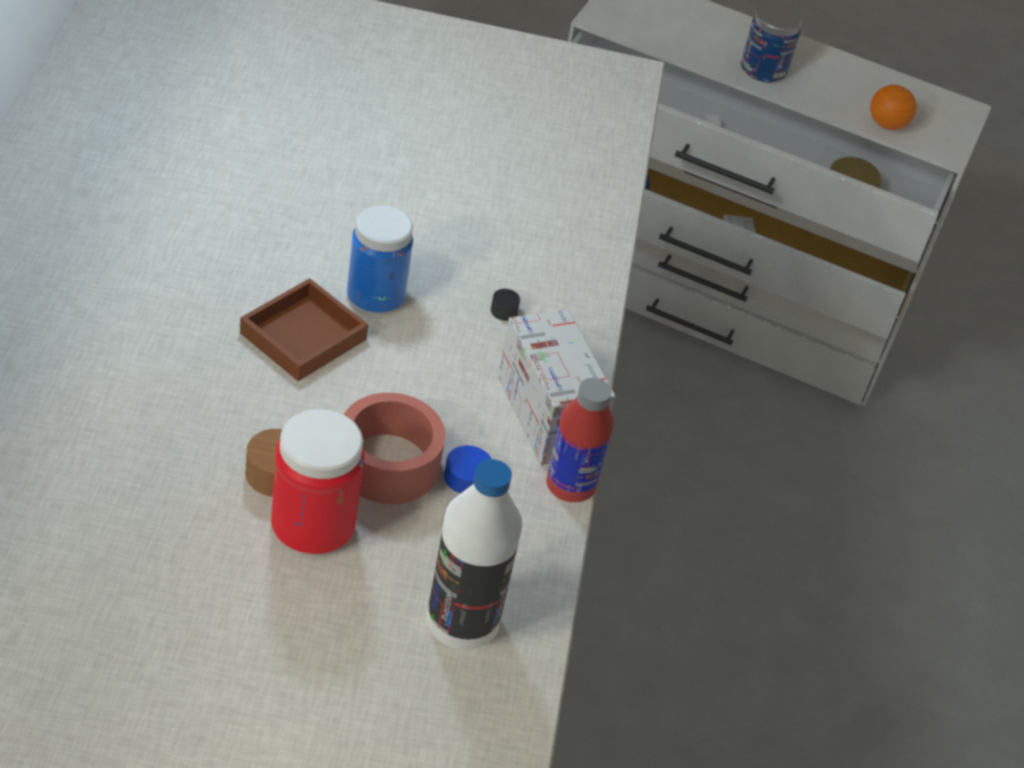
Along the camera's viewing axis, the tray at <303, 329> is 181 cm out.
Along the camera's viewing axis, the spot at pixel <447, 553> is 149 cm out.
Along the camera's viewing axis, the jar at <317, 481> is 154 cm out.
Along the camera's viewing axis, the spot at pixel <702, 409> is 312 cm out.
